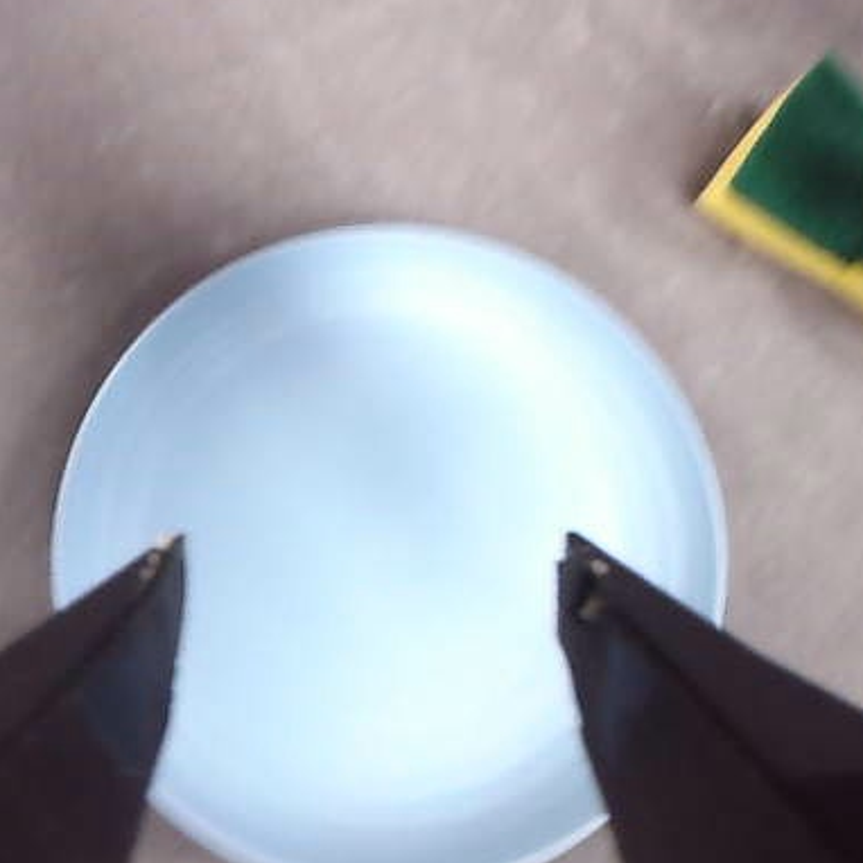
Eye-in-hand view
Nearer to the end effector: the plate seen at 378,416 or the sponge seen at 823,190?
the plate

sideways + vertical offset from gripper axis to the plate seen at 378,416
right: 2 mm / down: 66 mm

